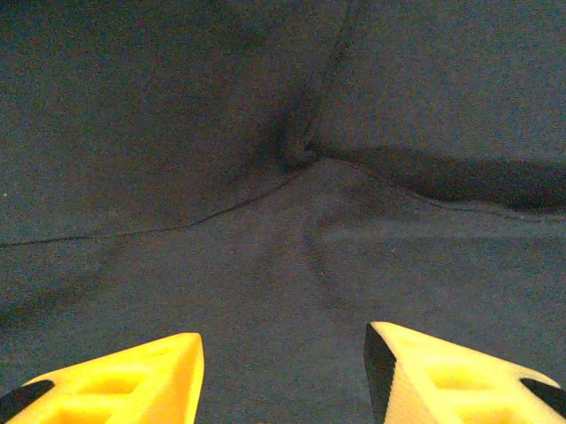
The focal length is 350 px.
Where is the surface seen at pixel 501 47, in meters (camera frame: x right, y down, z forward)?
(0.083, -0.062, 0.128)

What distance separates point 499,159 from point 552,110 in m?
0.026

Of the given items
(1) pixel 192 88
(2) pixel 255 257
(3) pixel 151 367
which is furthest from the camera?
(2) pixel 255 257

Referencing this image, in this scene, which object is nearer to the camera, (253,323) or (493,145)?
(493,145)

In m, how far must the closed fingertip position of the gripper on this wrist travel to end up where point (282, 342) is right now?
0.073

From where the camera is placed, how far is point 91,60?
0.124m

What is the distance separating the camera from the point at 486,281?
0.513 ft

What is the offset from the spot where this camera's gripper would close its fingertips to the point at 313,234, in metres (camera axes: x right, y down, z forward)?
(0.013, -0.026, 0.053)

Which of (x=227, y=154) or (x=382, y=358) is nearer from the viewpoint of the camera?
(x=382, y=358)

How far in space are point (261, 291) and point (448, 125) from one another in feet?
0.338

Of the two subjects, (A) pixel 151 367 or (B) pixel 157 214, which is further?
(B) pixel 157 214

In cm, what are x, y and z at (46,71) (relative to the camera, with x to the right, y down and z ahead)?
(-8.4, -5.1, 12.5)

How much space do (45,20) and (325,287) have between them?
0.481ft

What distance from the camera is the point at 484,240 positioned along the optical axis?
0.151m

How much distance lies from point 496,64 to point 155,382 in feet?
0.497

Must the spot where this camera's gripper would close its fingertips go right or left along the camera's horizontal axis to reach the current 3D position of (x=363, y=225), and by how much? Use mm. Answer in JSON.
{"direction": "right", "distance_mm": 34}

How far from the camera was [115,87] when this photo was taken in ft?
0.417

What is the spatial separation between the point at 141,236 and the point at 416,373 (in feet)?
0.384

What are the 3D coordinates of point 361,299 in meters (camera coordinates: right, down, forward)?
(0.037, 0.039, 0.157)

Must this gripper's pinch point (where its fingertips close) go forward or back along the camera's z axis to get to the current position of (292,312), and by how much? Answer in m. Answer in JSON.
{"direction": "forward", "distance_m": 0.064}

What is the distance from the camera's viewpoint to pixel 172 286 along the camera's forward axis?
0.152 meters

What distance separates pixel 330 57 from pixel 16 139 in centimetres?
12.3

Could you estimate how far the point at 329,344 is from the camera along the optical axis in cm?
16.4

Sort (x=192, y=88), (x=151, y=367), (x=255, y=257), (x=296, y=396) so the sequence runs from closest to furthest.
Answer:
(x=151, y=367) → (x=192, y=88) → (x=255, y=257) → (x=296, y=396)

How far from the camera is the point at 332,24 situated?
4.87 inches

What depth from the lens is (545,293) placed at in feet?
0.523

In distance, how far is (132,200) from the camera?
14.0cm
